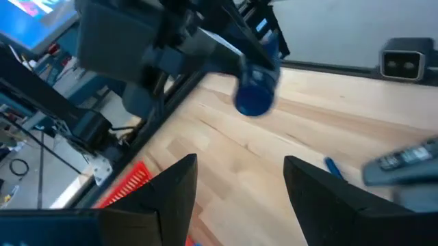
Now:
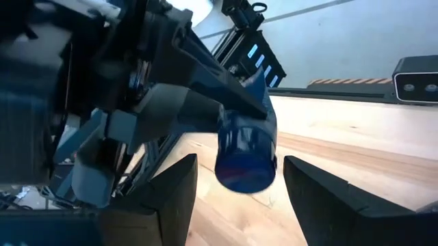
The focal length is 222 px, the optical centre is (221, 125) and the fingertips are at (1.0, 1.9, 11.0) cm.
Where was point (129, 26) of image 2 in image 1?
out of view
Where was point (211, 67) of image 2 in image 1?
[239, 24]
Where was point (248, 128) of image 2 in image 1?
[260, 72]
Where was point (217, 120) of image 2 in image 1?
[238, 64]
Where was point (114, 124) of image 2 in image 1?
[164, 57]
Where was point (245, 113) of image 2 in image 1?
[258, 63]
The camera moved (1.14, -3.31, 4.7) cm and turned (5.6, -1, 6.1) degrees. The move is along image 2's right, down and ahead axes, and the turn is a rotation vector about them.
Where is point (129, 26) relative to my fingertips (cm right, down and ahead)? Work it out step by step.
Match in image 1: out of view, so can't triangulate
Depth: about 10.8 cm
Right of the camera = (x - centre x) * depth / focal length = (129 - 221) * 10.8 / 222 = -4.5 cm
Down from the camera = (y - centre y) * depth / focal length = (26 - 125) * 10.8 / 222 = -4.8 cm
From the fingertips = (right, down, depth) - fingertips = (-4.5, -4.8, 10.8) - (1.0, 1.9, 11.0) = (-5.5, -6.7, -0.2) cm
Between the fingers? no
